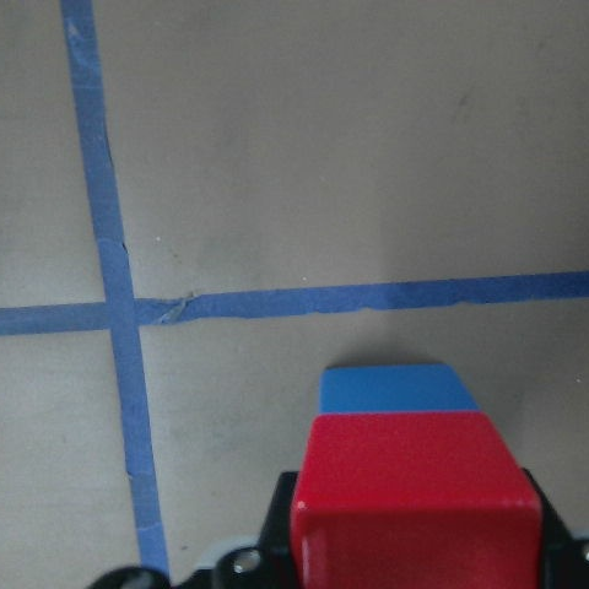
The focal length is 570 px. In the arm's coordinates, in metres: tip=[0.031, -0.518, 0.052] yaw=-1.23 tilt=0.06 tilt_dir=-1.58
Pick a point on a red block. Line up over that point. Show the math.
Red block: pixel (411, 500)
Going straight down, the gripper lands at: (384, 426)
Error right in the image ≈ -0.004 m
Error up in the image ≈ 0.023 m, ignoring height (the point only appears below the landing spot because of the viewpoint)
Image right, in the arm's axes = (cos(yaw), sin(yaw)) = (cos(-1.23), sin(-1.23)) = (0.334, -0.942)
Image up, in the arm's axes = (-sin(yaw), cos(yaw)) = (0.942, 0.334)
Move = error right × image right + error up × image up = -0.004 × (0.334, -0.942) + 0.023 × (0.942, 0.334) = (0.020, 0.011) m
Goal = tip + move = (0.031, -0.518) + (0.020, 0.011) = (0.051, -0.507) m
Length of the move = √(0.020² + 0.011²) = 0.023 m
Lined up to begin with (within 0.02 m)? 0.023 ≥ 0.02, so no
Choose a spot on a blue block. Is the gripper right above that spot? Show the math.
Blue block: pixel (416, 387)
Going straight down, the gripper lands at: (384, 426)
Error right in the image ≈ 0.009 m
Error up in the image ≈ 0.022 m
Image right, in the arm's axes = (cos(yaw), sin(yaw)) = (cos(-1.23), sin(-1.23)) = (0.334, -0.942)
Image up, in the arm's axes = (-sin(yaw), cos(yaw)) = (0.942, 0.334)
Move = error right × image right + error up × image up = 0.009 × (0.334, -0.942) + 0.022 × (0.942, 0.334) = (0.024, -0.001) m
Goal = tip + move = (0.031, -0.518) + (0.024, -0.001) = (0.055, -0.519) m
Length of the move = √(0.024² + (-0.001)²) = 0.024 m
Lined up (within 0.02 m)? 0.024 ≥ 0.02, so no
